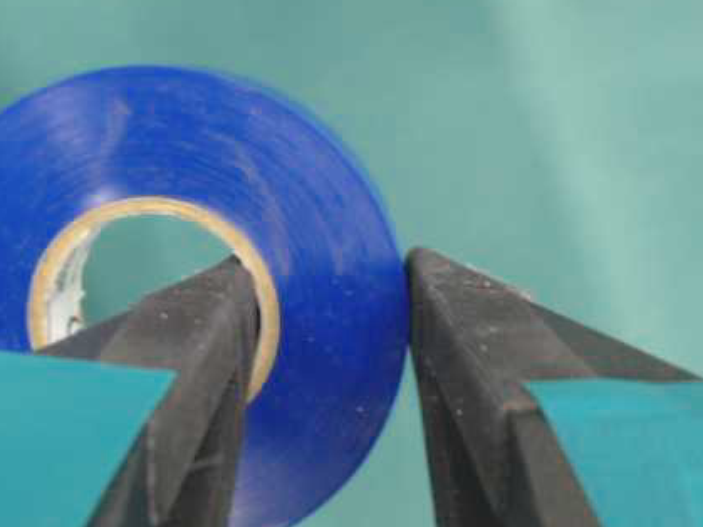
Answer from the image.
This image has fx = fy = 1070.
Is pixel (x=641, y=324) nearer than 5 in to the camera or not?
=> No.
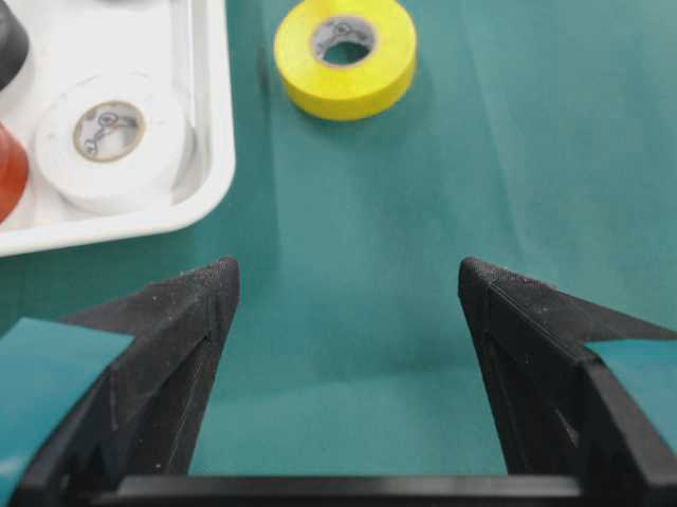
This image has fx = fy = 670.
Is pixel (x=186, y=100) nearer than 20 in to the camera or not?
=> Yes.
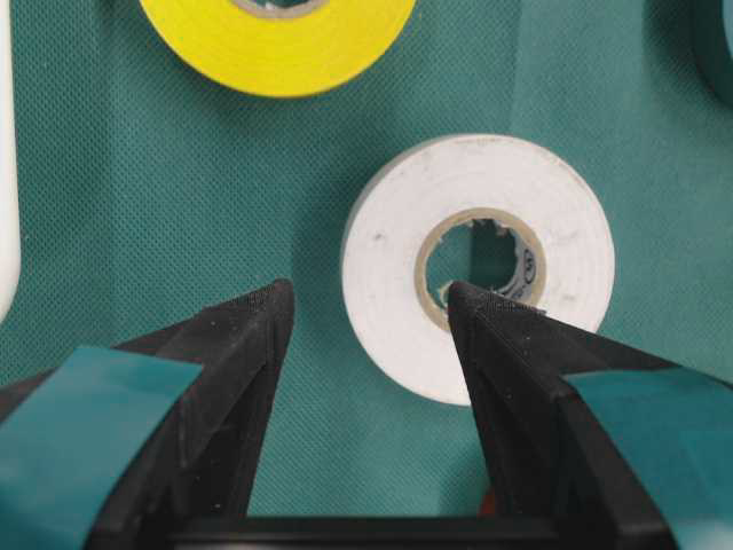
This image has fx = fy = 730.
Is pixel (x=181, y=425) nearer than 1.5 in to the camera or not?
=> No.
